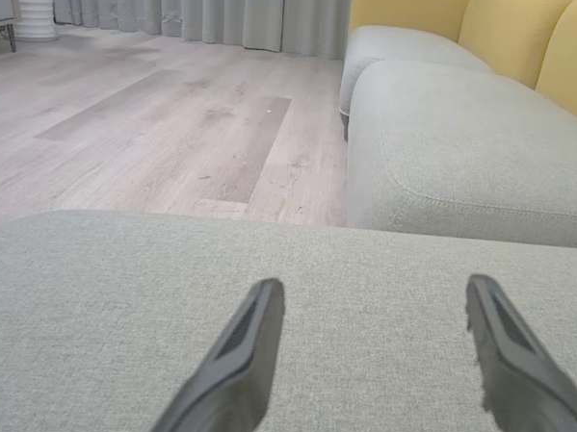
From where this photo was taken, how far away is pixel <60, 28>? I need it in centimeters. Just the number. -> 357.6
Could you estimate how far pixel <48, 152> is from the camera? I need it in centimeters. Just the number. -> 154.2
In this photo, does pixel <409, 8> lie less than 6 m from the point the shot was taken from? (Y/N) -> Y
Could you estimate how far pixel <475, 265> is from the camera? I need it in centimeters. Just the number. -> 38.6
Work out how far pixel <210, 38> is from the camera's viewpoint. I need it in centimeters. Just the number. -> 365.0
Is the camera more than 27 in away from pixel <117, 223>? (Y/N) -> N
